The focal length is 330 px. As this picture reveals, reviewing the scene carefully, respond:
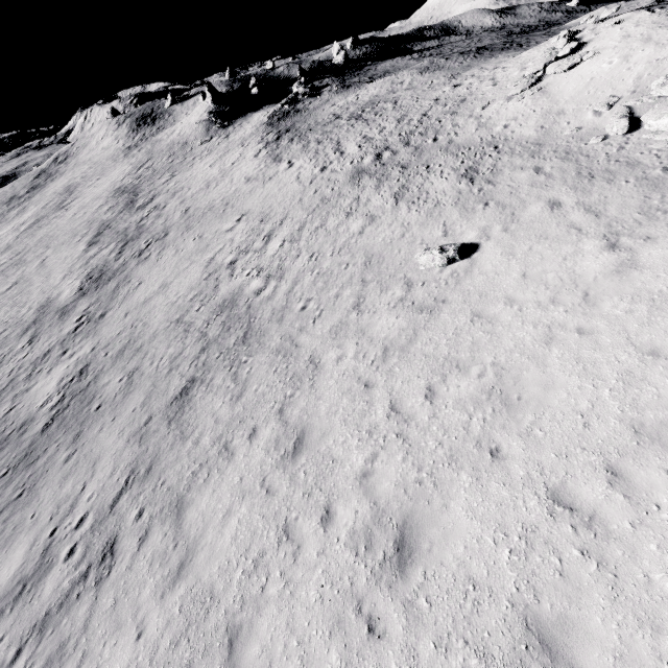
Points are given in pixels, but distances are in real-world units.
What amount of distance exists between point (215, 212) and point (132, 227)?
1013 cm

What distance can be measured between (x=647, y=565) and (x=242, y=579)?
308 inches

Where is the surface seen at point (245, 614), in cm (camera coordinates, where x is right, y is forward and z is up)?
(-192, 727, -610)

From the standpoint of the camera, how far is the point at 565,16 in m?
75.8

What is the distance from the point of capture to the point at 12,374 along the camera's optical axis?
19.6m

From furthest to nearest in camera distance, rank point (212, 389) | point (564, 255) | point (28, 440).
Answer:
1. point (28, 440)
2. point (212, 389)
3. point (564, 255)

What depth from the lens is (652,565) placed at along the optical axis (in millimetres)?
5168

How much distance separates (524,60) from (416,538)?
105 feet

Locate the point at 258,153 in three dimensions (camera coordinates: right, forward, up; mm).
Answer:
(-7887, 34812, 18766)

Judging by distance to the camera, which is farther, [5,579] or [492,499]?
[5,579]

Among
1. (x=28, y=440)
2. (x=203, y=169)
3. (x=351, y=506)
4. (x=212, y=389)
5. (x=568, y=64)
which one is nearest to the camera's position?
(x=351, y=506)

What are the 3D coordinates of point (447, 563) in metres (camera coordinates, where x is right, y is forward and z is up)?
(2.15, 6.34, -4.35)

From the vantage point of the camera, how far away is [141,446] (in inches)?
503

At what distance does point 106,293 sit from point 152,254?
4456mm

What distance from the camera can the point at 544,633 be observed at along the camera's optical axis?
203 inches

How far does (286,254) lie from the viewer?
1934 cm

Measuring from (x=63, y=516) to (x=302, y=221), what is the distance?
18163mm

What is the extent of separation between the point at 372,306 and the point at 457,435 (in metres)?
6.61

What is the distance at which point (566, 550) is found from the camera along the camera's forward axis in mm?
5730

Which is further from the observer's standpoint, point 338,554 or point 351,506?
point 351,506

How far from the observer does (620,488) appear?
6.02 meters

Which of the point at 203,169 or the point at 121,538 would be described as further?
the point at 203,169

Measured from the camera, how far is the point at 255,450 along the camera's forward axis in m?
10.6
